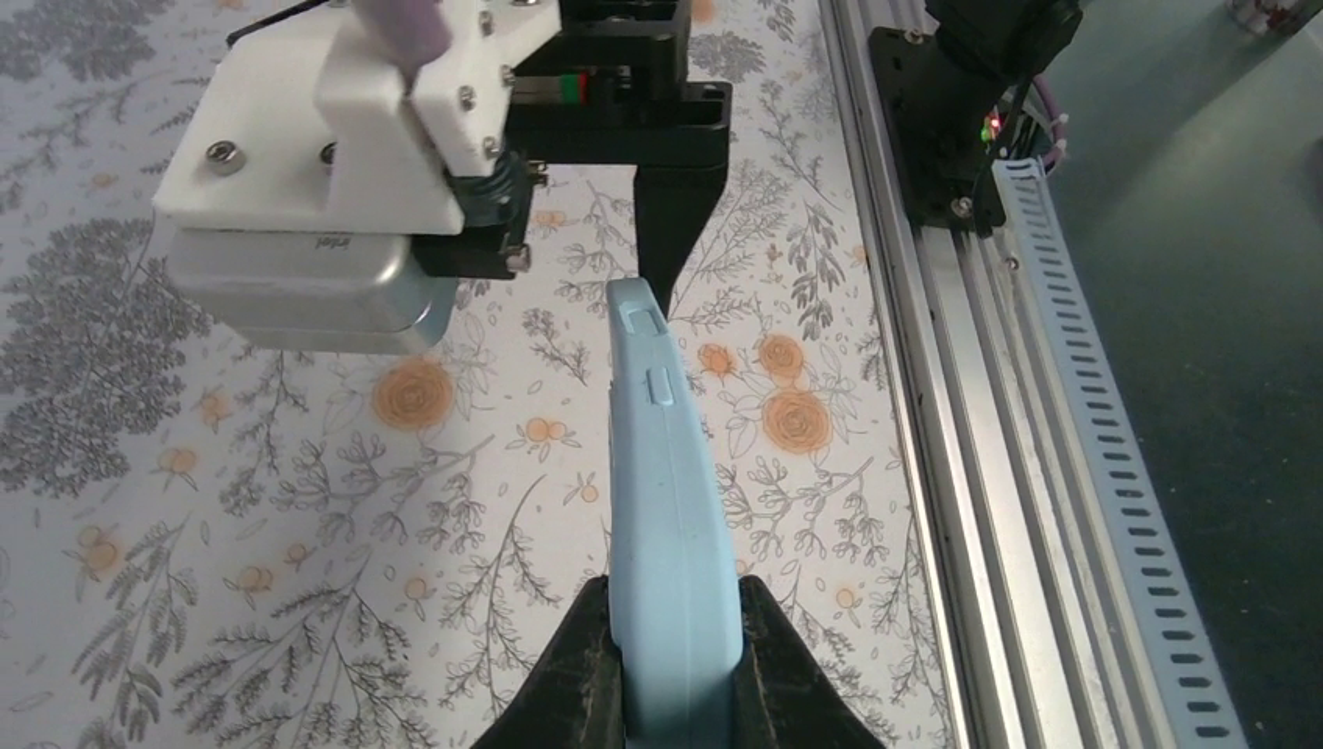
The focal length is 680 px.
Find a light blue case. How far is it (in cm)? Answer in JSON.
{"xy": [677, 628], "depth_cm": 7.5}
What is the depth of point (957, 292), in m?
0.436
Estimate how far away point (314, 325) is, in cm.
11.7
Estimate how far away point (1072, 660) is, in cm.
33.7
